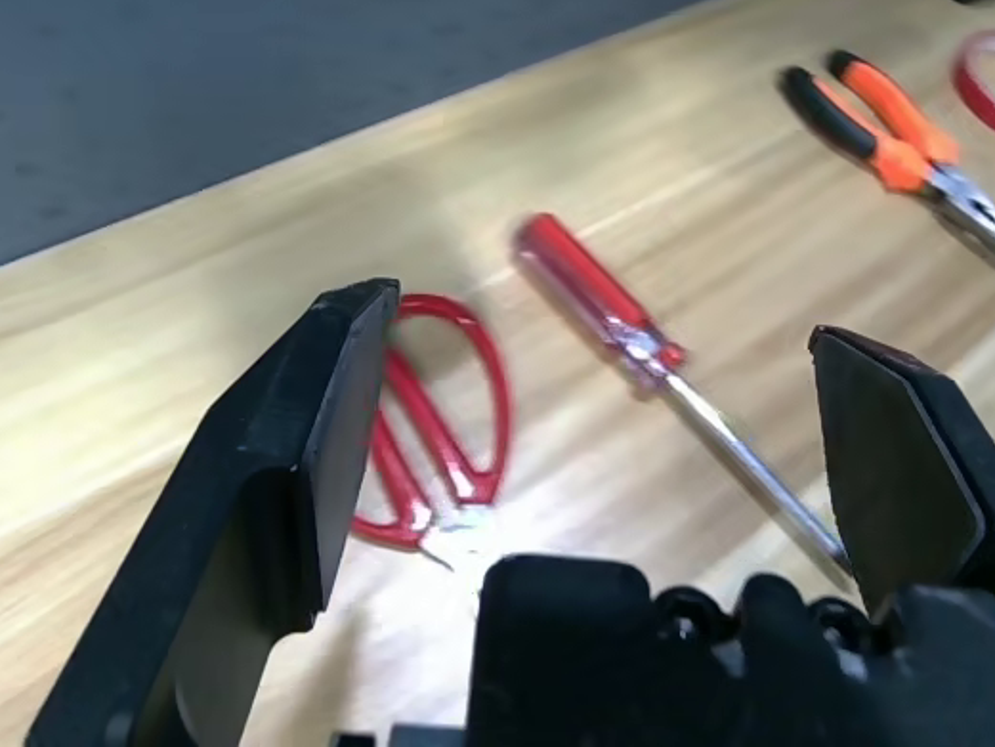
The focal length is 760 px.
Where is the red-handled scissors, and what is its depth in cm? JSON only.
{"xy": [457, 537], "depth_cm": 25.2}
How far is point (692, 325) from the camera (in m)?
0.308
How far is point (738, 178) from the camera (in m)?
0.355
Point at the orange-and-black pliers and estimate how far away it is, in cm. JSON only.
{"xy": [915, 155], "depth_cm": 35.9}
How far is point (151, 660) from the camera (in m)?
0.060
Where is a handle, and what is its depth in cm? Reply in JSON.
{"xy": [846, 130], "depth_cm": 36.7}
